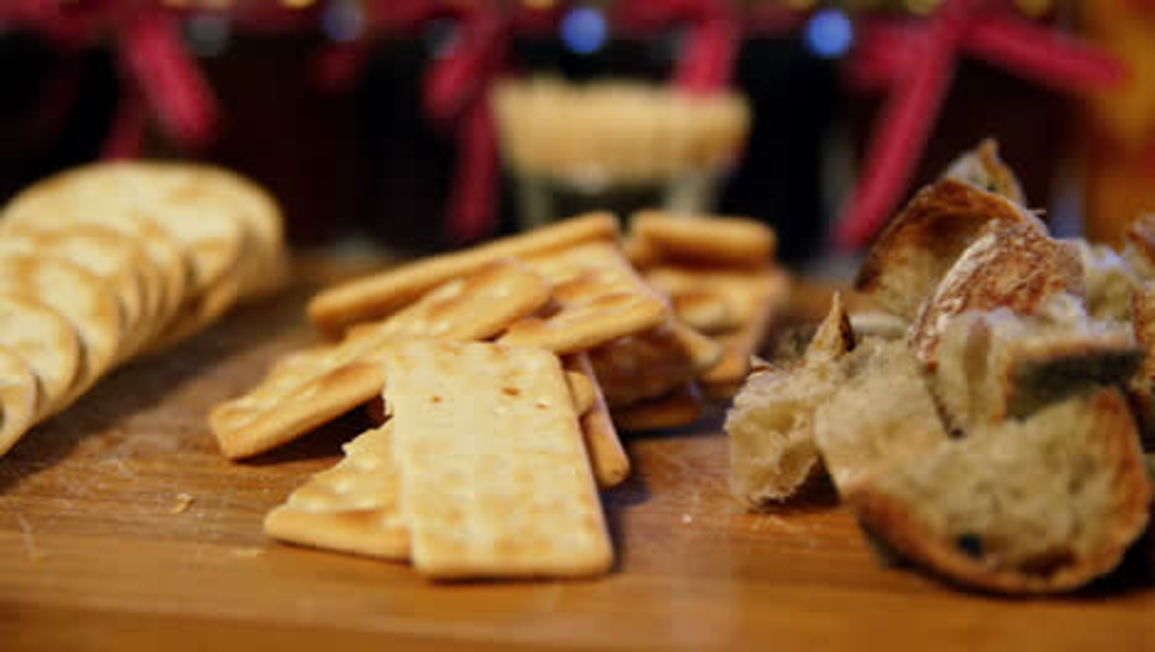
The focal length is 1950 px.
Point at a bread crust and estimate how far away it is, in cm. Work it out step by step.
Location: (931, 240)
Edges: (865, 292), (995, 193)
Size in pixels = √((995 − 865)² + (292 − 193)²) = 163 px
Physical size ≈ 3.3 cm
Distance from the camera = focal length × physical size ÷ size in pixels = 1950 × 3.3 ÷ 163 = 39.5 cm
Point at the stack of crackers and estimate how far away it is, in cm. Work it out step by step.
Location: (487, 401)
Edges: (265, 524), (778, 272)
Size in pixels = √((778 − 265)² + (524 − 272)²) = 572 px
Physical size ≈ 11.5 cm
Distance from the camera = focal length × physical size ÷ size in pixels = 1950 × 11.5 ÷ 572 = 39.2 cm
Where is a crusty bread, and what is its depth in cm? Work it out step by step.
Location: (783, 418)
Edges: (741, 500), (840, 300)
Size in pixels = √((840 − 741)² + (500 − 300)²) = 223 px
Physical size ≈ 4.2 cm
Distance from the camera = focal length × physical size ÷ size in pixels = 1950 × 4.2 ÷ 223 = 36.7 cm
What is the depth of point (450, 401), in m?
0.376
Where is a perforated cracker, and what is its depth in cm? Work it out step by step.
Location: (361, 351)
Edges: (218, 438), (536, 275)
Size in pixels = √((536 − 218)² + (438 − 275)²) = 357 px
Physical size ≈ 7.6 cm
Distance from the camera = focal length × physical size ÷ size in pixels = 1950 × 7.6 ÷ 357 = 41.5 cm
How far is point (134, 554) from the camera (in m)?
0.355
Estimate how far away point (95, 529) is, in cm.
36.7
